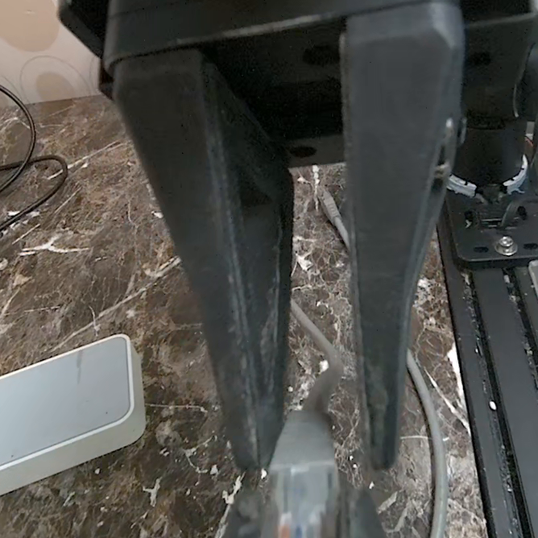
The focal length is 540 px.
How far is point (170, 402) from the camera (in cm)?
36.2
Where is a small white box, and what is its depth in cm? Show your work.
Location: (59, 413)
Edge pixels: (30, 365), (70, 467)
Apparent size = sqrt((70 - 30)^2 + (467 - 365)^2) = 110 px
Real size: about 7.4 cm
Distance = focal length * real size / apparent size = 540 * 7.4 / 110 = 36.3 cm
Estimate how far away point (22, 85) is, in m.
0.813
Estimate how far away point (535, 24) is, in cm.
11.6
